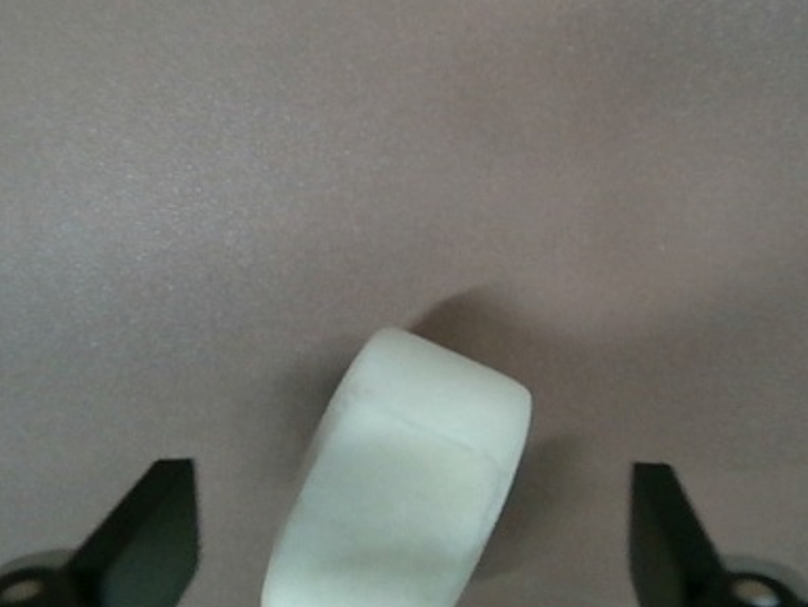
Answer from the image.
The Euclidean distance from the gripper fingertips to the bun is 1.8 centimetres.
